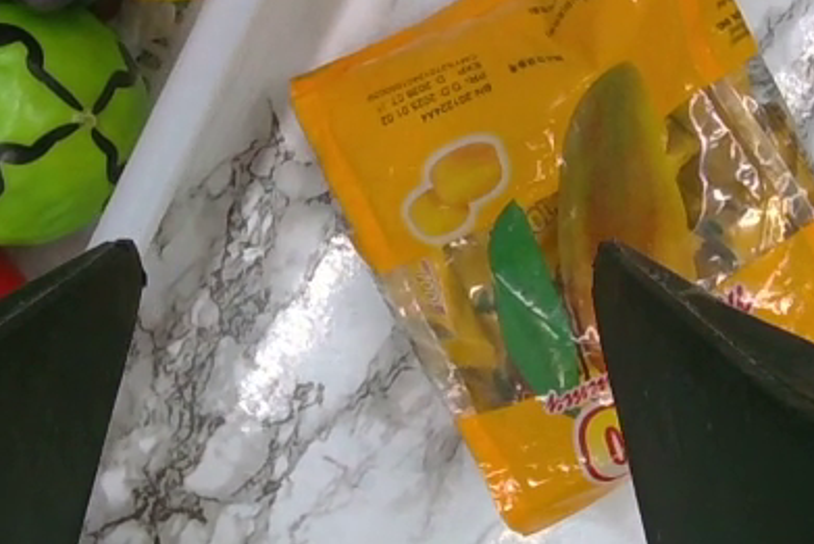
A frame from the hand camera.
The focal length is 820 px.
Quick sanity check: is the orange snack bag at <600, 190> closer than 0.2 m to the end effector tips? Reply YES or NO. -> YES
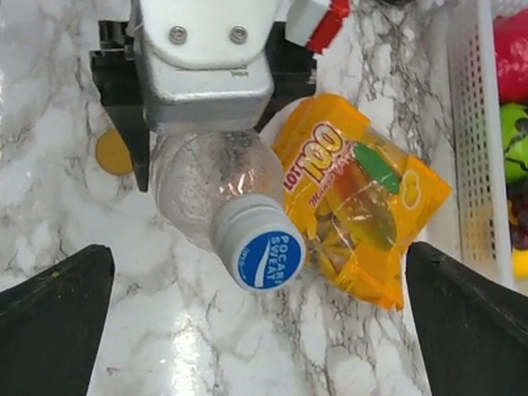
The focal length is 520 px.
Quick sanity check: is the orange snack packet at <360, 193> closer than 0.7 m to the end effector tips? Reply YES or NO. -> YES
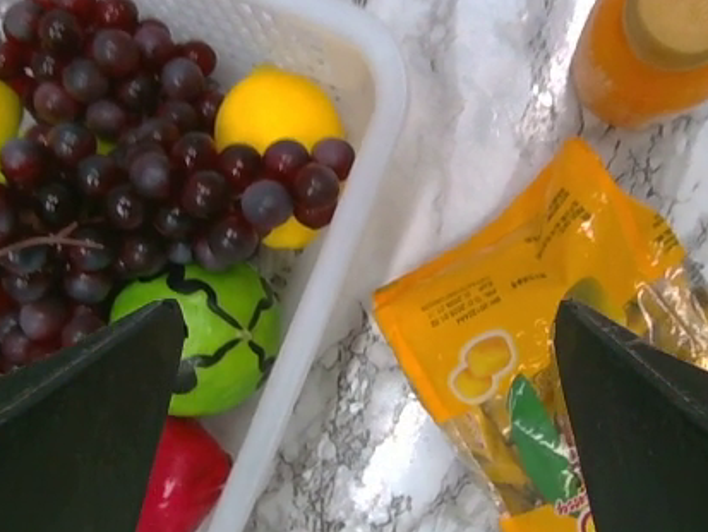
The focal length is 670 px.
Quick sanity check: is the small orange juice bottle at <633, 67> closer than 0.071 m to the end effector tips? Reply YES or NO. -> NO
